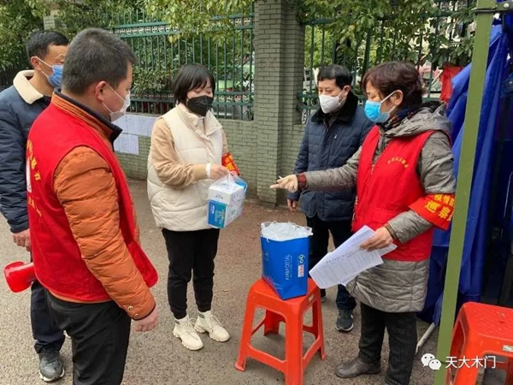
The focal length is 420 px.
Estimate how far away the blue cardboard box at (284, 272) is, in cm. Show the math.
Endpoints: (284, 240), (284, 300)
True size ≈ 33.1 cm
Size in pixels = 300 − 240 = 60 px
Depth = focal length × true size / size in pixels = 420 × 33.1 / 60 = 231.7 cm
